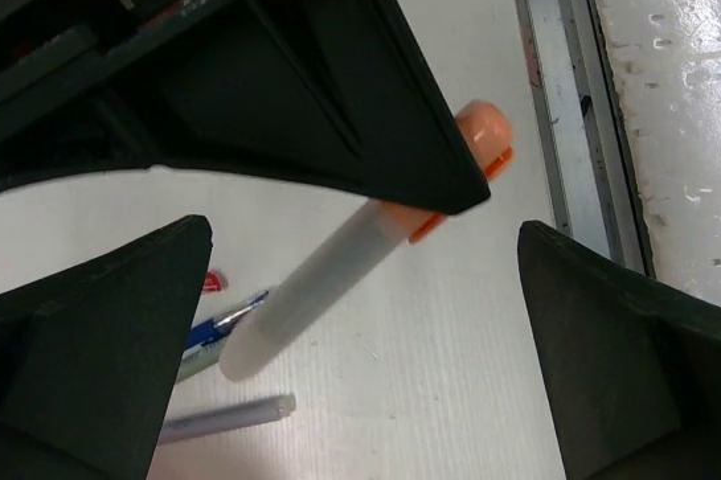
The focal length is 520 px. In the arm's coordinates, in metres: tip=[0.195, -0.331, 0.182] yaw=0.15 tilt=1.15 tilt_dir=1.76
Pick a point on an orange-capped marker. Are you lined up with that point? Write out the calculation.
Orange-capped marker: at (377, 228)
Where the gripper would land, going straight down: (361, 229)
Gap right in the image ~ 0.005 m
Gap up in the image ~ 0.000 m
Image right, in the arm's axes = (cos(yaw), sin(yaw)) = (cos(0.15), sin(0.15)) = (0.989, 0.149)
Image up, in the arm's axes = (-sin(yaw), cos(yaw)) = (-0.149, 0.989)
Move = gap right * image right + gap up * image up = 0.005 * (0.989, 0.149) + 0.000 * (-0.149, 0.989) = (0.005, 0.001) m
New position = tip + move = (0.195, -0.331) + (0.005, 0.001) = (0.200, -0.330) m
Length of the move = sqrt(0.005**2 + 0.001**2) = 0.005 m
Lined up (within 0.02 m)? 0.005 < 0.02, so yes
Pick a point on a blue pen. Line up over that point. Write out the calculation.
Blue pen: at (213, 328)
Where the gripper would land, going straight down: (361, 229)
Gap right in the image ~ -0.103 m
Gap up in the image ~ -0.033 m
Image right, in the arm's axes = (cos(yaw), sin(yaw)) = (cos(0.15), sin(0.15)) = (0.989, 0.149)
Image up, in the arm's axes = (-sin(yaw), cos(yaw)) = (-0.149, 0.989)
Move = gap right * image right + gap up * image up = -0.103 * (0.989, 0.149) + (-0.033) * (-0.149, 0.989) = (-0.097, -0.048) m
New position = tip + move = (0.195, -0.331) + (-0.097, -0.048) = (0.098, -0.379) m
Length of the move = sqrt((-0.097)**2 + (-0.048)**2) = 0.108 m
Already lined up (within 0.02 m)? 0.108 >= 0.02, so no
